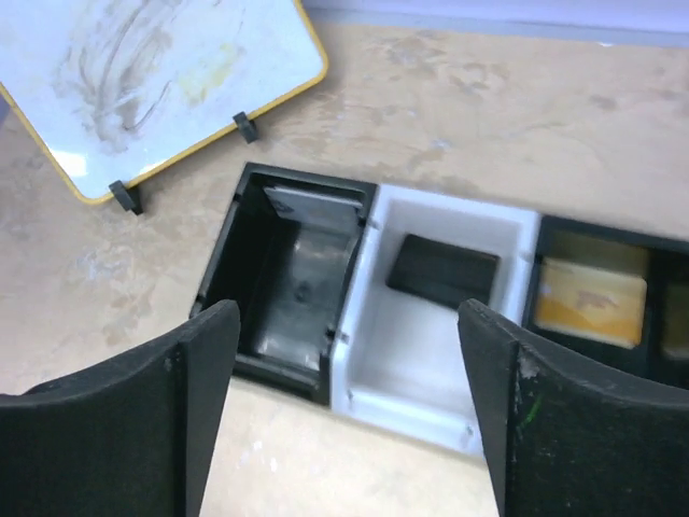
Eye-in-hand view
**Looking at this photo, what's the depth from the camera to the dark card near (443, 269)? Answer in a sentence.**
Measured from the camera, the dark card near (443, 269) is 37.2 cm away.

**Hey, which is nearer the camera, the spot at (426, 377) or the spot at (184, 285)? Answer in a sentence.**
When the spot at (426, 377) and the spot at (184, 285) are compared by distance to the camera, the closer is the spot at (426, 377).

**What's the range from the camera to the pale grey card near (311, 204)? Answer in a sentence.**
The pale grey card near (311, 204) is at a depth of 37.5 cm.

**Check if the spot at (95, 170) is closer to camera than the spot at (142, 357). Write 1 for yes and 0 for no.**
0

